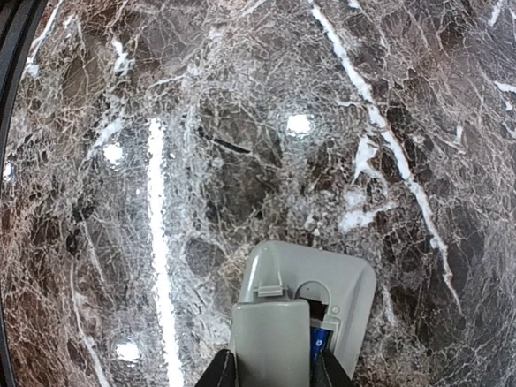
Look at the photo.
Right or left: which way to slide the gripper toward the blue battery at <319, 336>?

right

